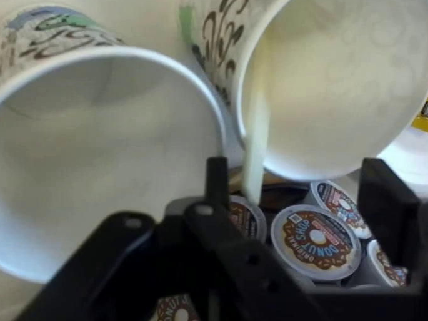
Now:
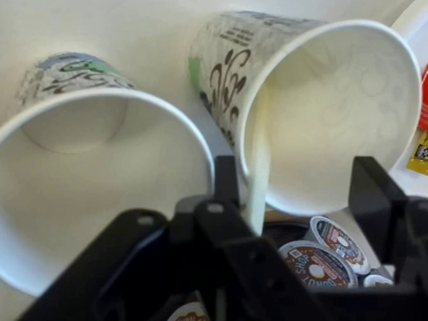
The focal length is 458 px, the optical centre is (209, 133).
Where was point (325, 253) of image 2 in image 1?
[327, 217]
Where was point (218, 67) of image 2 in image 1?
[212, 15]
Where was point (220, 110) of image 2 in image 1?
[215, 65]
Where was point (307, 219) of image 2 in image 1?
[308, 182]
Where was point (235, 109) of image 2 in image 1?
[231, 63]
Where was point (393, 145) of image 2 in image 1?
[405, 103]
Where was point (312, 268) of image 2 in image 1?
[313, 233]
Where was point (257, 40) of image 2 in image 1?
out of view
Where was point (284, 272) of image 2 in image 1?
on the gripper
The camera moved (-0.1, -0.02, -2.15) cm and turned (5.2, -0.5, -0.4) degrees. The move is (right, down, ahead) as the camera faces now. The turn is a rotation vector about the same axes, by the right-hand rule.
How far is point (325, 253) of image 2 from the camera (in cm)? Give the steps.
In image 1: (327, 217)
Lens distortion: small
Corrected for the turn = (327, 217) rotated by (-5.2, 0.5, 0.4) degrees = (333, 262)
Parallax in y = 262 − 253 = 9 px, too small to triangulate
Depth by eye ≈ 28.3 cm
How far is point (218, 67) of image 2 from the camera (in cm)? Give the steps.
In image 1: (212, 15)
Lens distortion: small
Corrected for the turn = (212, 15) rotated by (-5.2, 0.5, 0.4) degrees = (217, 58)
Parallax in y = 58 − 67 = -9 px, too small to triangulate
Depth by eye ≈ 21.5 cm
